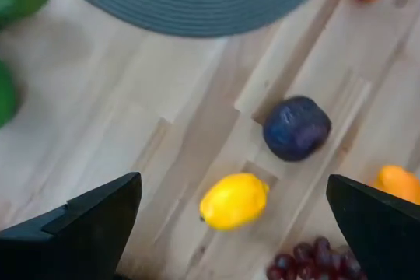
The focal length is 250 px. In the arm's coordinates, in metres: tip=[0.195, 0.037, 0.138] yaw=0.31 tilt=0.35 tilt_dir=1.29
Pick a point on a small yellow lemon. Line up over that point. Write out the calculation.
Small yellow lemon: at (232, 201)
Going straight down, the gripper lands at: (198, 152)
Error right in the image ≈ 0.026 m
Error up in the image ≈ -0.042 m
Image right, in the arm's axes = (cos(yaw), sin(yaw)) = (cos(0.31), sin(0.31)) = (0.952, 0.305)
Image up, in the arm's axes = (-sin(yaw), cos(yaw)) = (-0.305, 0.952)
Move = error right · image right + error up · image up = 0.026 · (0.952, 0.305) + (-0.042) · (-0.305, 0.952) = (0.038, -0.032) m
Target = tip + move = (0.195, 0.037) + (0.038, -0.032) = (0.233, 0.005) m
Distance to move = √(0.038² + (-0.032)²) = 0.050 m
Already lined up (within 0.02 m)? 0.050 ≥ 0.02, so no
